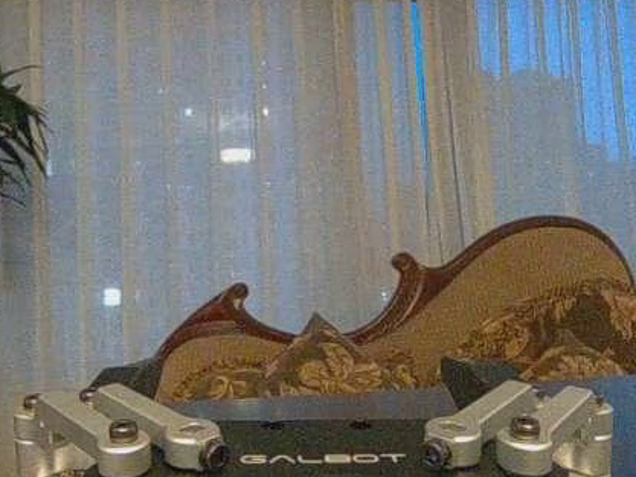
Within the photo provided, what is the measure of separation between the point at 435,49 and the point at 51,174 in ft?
5.939

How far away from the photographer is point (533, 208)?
2.809 m

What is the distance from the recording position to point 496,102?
2.858m

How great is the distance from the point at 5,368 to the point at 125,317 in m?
0.526

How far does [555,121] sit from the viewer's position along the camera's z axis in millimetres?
2898

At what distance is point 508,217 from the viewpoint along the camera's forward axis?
9.111 ft

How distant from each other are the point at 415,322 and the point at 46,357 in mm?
1532

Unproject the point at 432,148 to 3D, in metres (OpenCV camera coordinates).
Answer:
(0.516, -0.411, 2.781)

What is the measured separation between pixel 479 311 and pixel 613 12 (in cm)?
186.0

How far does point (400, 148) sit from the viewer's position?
2.748m

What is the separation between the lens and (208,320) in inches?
76.35

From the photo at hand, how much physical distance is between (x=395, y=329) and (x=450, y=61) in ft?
4.655

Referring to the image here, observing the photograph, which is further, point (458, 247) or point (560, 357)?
point (458, 247)

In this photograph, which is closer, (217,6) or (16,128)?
(16,128)

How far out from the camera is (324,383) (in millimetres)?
1622

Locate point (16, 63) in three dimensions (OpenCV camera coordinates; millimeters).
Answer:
(-1293, -752, 2465)

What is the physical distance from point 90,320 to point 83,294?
115 mm

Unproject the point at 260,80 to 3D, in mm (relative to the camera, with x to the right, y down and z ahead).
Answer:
(-261, -709, 2667)

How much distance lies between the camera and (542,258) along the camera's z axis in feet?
6.843

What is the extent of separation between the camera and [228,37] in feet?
8.674

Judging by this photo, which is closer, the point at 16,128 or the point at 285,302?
the point at 16,128
